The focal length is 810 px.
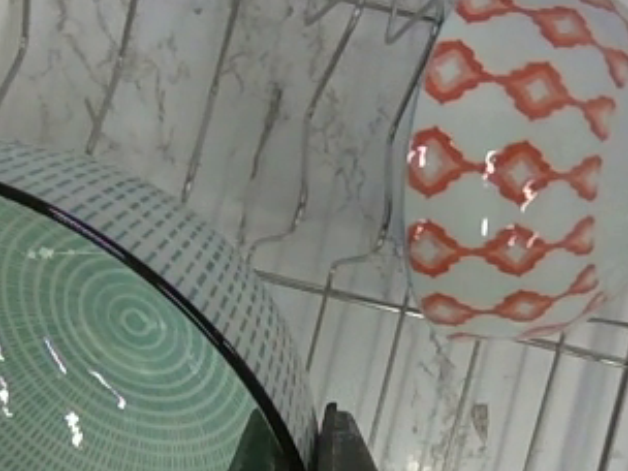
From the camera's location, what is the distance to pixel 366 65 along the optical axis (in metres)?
0.334

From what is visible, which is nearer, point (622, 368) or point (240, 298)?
point (240, 298)

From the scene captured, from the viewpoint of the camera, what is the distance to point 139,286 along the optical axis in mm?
168

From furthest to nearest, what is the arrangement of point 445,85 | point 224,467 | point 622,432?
point 622,432 → point 445,85 → point 224,467

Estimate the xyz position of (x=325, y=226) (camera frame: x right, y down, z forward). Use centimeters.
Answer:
(0.5, -0.3, 32.9)

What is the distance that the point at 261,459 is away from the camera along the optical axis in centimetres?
11.3

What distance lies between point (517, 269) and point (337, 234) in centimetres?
12.4

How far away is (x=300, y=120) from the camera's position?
0.333 meters

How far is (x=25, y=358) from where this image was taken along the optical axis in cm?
17.5

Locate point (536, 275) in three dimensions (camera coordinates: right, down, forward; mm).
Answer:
(59, 11, 214)

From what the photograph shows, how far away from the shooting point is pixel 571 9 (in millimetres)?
215

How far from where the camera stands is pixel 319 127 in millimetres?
332

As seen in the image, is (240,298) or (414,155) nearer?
(240,298)

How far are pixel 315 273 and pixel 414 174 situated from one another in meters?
0.122

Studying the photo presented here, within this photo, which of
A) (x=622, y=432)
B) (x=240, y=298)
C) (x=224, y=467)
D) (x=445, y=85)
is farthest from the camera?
(x=622, y=432)

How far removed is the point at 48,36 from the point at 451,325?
0.683 feet

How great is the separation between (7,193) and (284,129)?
0.231m

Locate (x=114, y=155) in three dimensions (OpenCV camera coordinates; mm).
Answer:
(-81, -32, 332)

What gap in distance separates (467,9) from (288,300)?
0.148 m

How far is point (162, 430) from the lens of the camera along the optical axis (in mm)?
174

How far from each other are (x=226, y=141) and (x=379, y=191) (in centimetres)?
6.5

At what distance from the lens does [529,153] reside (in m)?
0.203

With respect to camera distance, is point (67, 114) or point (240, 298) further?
point (67, 114)
